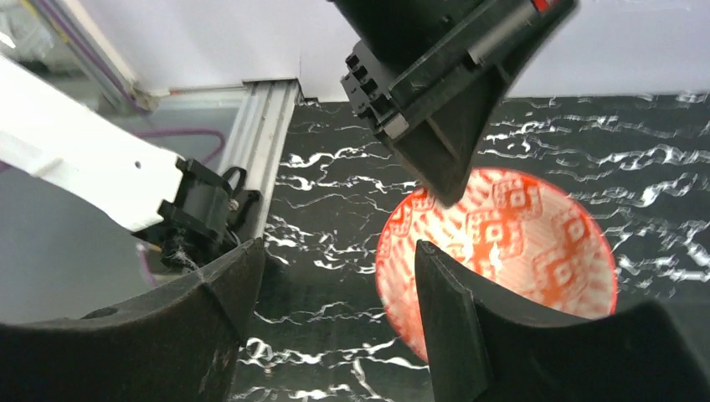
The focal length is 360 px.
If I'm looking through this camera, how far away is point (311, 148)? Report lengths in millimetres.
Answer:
527
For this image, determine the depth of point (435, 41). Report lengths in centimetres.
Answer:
14
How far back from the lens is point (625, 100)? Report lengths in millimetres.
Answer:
516
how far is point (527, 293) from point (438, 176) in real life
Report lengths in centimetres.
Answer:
9
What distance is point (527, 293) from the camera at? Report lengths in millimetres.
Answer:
210
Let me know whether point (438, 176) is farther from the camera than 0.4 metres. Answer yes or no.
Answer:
no
